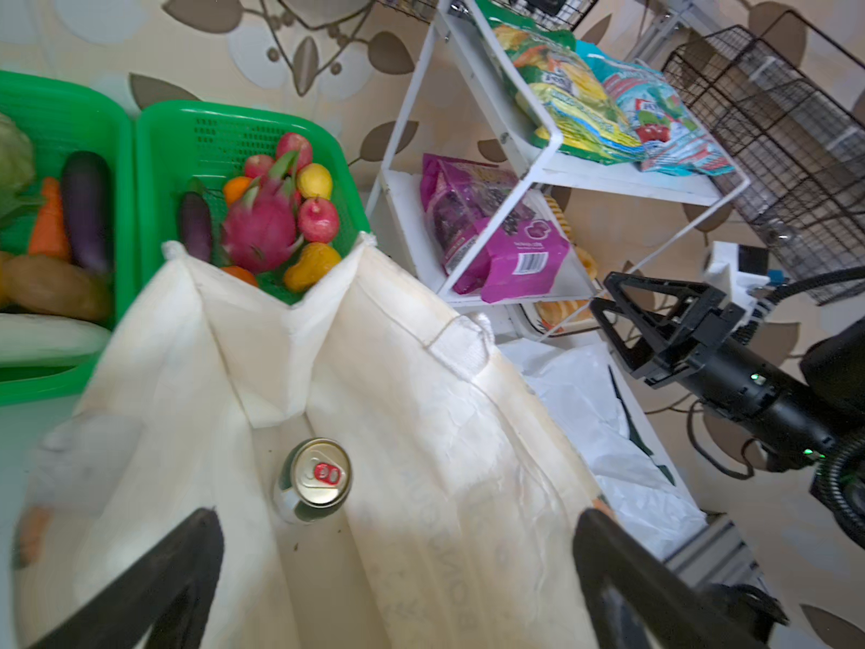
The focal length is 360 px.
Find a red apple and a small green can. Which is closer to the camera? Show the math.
Red apple: pixel (319, 219), depth ~ 50.5 cm
Small green can: pixel (312, 485), depth ~ 31.1 cm
Comparison: 31.1 < 50.5
Closer: small green can
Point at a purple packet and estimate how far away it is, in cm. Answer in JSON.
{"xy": [463, 190], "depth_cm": 39.9}
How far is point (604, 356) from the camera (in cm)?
70.2
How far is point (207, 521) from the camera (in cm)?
8.8
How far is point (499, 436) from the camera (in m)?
0.264
